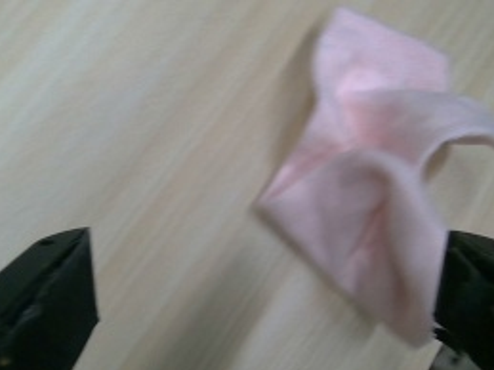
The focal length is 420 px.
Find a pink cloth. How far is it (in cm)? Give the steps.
Location: (346, 201)
Edges: (336, 281), (431, 50)
Size in pixels = sqrt((431 - 336)^2 + (281 - 50)^2) = 250 px
Physical size ≈ 10.5 cm
Distance = focal length * physical size / size in pixels = 420 * 10.5 / 250 = 17.6 cm
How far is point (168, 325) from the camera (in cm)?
15.9
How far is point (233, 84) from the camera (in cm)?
17.5
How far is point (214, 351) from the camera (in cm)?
16.0
